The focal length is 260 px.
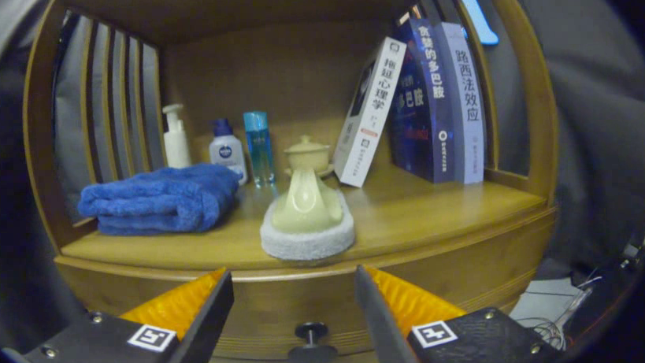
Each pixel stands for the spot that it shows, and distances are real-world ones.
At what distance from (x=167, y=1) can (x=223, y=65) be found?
0.218 m

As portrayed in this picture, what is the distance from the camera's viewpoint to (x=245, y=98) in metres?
0.478

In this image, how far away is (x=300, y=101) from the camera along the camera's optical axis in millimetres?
490

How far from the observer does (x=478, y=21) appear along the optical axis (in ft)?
1.677

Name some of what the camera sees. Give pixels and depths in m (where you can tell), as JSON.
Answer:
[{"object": "wooden cabinet", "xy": [520, 116]}, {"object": "dark round drawer knob", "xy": [312, 335], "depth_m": 0.164}, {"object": "folded blue towel", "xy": [157, 197], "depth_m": 0.214}, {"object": "countertop", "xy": [432, 216], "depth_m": 0.225}]

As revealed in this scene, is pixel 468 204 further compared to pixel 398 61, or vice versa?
pixel 398 61

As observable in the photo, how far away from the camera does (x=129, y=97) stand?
324 mm

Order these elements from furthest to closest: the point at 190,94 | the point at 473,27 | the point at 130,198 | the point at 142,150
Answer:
1. the point at 190,94
2. the point at 142,150
3. the point at 473,27
4. the point at 130,198

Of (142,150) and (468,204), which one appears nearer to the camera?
(468,204)

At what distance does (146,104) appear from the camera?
39.9 centimetres

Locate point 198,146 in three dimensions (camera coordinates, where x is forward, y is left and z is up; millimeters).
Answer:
(491, 257, 83)

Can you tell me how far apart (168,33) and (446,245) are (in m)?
0.582

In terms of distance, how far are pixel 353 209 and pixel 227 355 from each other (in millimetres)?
215

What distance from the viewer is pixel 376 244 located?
0.188 m

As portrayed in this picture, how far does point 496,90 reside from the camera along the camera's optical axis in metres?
0.571

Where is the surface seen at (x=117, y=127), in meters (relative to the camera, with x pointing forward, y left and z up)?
(0.297, 0.313, 0.095)

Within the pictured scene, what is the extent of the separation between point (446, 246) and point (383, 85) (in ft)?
0.827

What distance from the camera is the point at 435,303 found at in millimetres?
97
